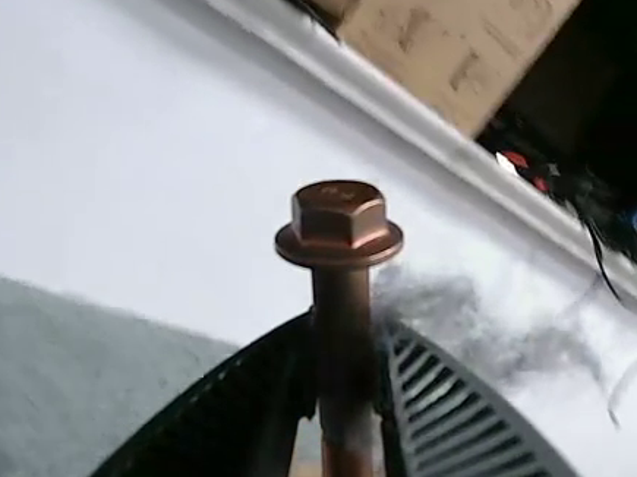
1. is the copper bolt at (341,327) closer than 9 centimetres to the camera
no
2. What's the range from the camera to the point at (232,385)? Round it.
11 centimetres
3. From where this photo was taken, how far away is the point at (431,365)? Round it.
11 centimetres
